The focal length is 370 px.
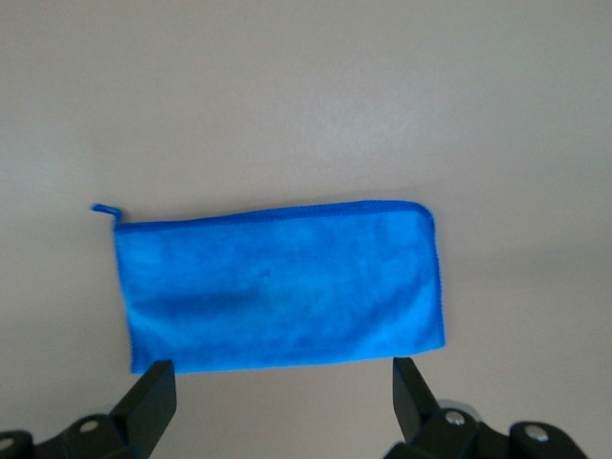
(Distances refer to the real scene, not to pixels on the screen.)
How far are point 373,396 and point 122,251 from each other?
0.271 metres

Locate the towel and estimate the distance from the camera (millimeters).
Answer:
(282, 288), 340 millimeters

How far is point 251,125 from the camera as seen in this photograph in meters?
0.319

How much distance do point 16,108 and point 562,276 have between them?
509mm

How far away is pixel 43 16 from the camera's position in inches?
11.97

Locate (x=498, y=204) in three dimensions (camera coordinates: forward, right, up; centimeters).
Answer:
(32.9, 17.0, 2.4)

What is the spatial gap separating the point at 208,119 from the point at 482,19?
245 mm

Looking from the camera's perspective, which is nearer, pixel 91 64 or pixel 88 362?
pixel 91 64

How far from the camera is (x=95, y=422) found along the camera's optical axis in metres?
0.106

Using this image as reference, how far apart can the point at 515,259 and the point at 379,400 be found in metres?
0.185

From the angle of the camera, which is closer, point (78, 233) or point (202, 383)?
point (78, 233)

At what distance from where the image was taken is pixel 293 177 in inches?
12.91

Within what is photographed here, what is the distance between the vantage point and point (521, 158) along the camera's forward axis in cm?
32.3

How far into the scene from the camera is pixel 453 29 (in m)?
0.307

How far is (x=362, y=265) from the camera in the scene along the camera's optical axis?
0.337 m

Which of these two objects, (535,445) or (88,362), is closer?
(535,445)

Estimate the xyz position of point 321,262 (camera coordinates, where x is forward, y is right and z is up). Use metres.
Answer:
(0.337, 0.012, -0.029)

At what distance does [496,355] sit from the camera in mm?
352
